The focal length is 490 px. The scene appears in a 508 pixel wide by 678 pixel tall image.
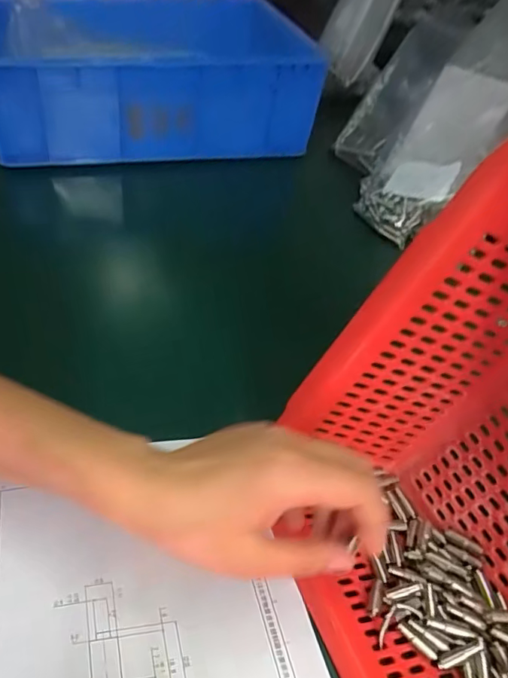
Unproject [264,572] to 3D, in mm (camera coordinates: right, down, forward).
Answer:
(5, 109, 215)

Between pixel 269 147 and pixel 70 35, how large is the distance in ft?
1.05

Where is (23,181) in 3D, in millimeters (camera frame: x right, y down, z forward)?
(-285, -184, 614)

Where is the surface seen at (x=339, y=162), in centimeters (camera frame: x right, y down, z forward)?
(9.7, -21.3, 73.7)

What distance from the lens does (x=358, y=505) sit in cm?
21.6

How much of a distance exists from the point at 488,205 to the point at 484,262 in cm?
2.7

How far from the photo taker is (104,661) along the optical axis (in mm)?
220

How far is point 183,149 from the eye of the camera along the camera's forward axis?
2.171 feet

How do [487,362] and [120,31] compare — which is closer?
[487,362]

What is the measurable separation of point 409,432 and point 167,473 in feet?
0.57

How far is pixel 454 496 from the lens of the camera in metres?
0.31

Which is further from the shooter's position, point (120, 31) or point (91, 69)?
point (120, 31)

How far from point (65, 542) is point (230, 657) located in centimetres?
11.8

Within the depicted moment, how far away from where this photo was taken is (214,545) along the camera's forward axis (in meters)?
0.21

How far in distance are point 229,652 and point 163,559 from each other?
0.210ft

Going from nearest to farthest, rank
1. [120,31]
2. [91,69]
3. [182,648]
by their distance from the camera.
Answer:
[182,648] < [91,69] < [120,31]

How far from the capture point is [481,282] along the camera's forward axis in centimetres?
26.9

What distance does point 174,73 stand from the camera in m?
0.60

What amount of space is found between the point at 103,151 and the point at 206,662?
22.72 inches

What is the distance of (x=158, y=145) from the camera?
2.113ft

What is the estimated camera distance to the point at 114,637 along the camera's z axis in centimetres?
23.0

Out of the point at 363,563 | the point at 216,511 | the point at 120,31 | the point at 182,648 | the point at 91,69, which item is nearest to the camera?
the point at 216,511

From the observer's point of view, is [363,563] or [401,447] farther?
[401,447]
